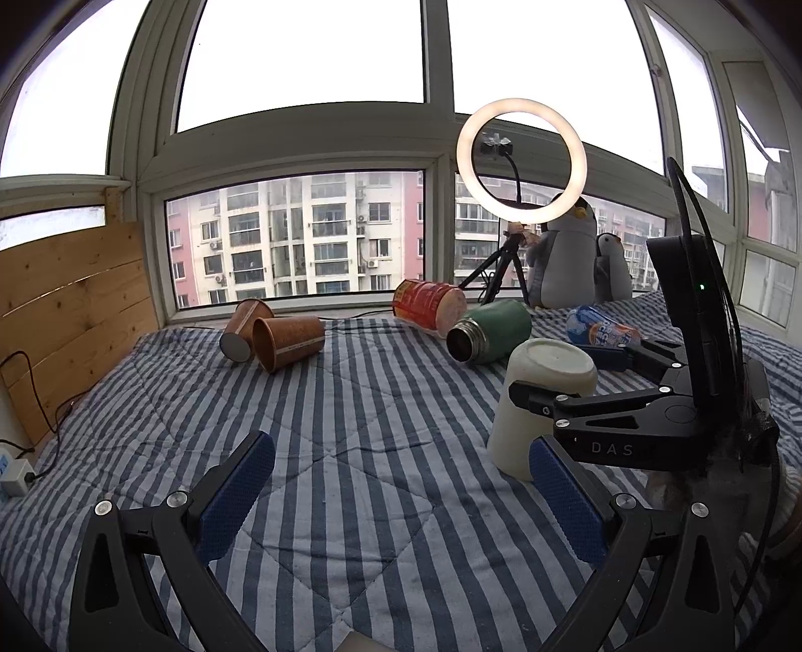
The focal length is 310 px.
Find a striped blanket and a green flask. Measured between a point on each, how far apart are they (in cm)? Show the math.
Striped blanket: at (385, 526), depth ~ 18.2 cm
Green flask: at (488, 331), depth ~ 38.0 cm
Difference across the image ~ 18.2 cm
Depth difference = 38.0 - 18.2 = 19.8 cm
Total distance = sqrt(difference across the image**2 + depth difference**2) = sqrt(18.2**2 + 19.8**2) = 26.9 cm
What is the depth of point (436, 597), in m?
0.130
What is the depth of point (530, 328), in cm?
42.8
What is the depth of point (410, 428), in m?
0.287
